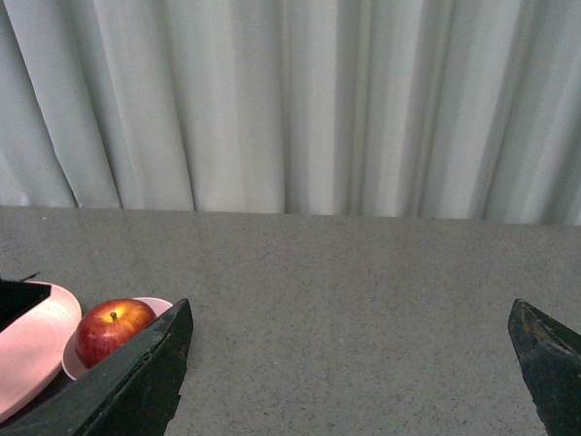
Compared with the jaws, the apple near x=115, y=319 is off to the left.
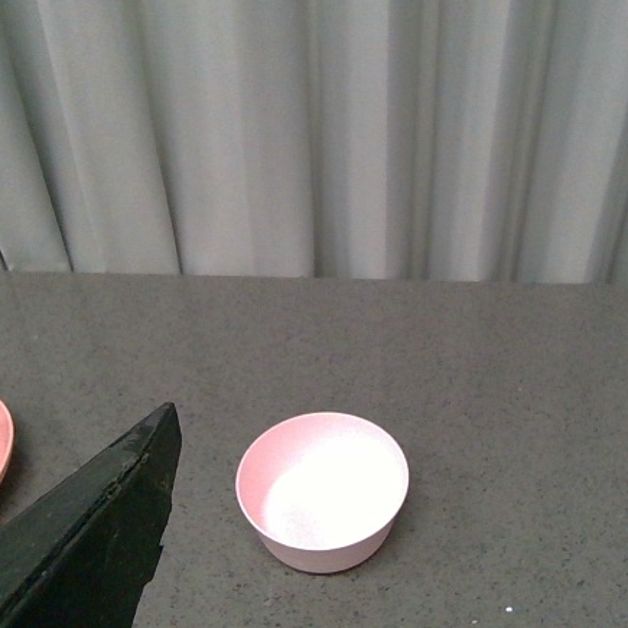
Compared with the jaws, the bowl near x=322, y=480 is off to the left.
